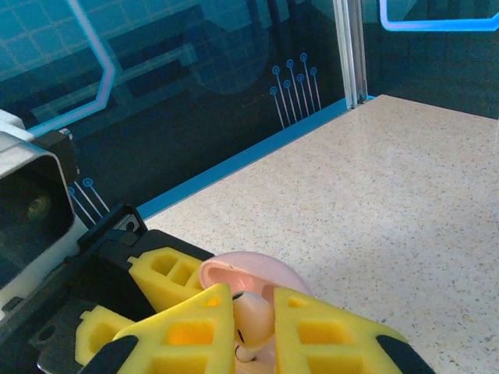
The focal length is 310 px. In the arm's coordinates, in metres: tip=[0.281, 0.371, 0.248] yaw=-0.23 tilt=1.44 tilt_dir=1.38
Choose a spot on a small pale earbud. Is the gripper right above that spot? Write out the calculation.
Small pale earbud: pixel (253, 312)
Going straight down, the gripper lands at: (255, 303)
Offset right in the picture ~ 0.002 m
Offset up in the picture ~ -0.007 m
Picture right, in the arm's axes = (cos(yaw), sin(yaw)) = (cos(-0.23), sin(-0.23)) = (0.974, -0.228)
Picture up, in the arm's axes = (-sin(yaw), cos(yaw)) = (0.228, 0.974)
Move = offset right * picture right + offset up * picture up = 0.002 * (0.974, -0.228) + (-0.007) * (0.228, 0.974) = (0.000, -0.007) m
New position = tip + move = (0.281, 0.371) + (0.000, -0.007) = (0.281, 0.364) m
Length of the move = sqrt(0.000**2 + (-0.007)**2) = 0.007 m
Lined up (within 0.02 m)? 0.007 < 0.02, so yes
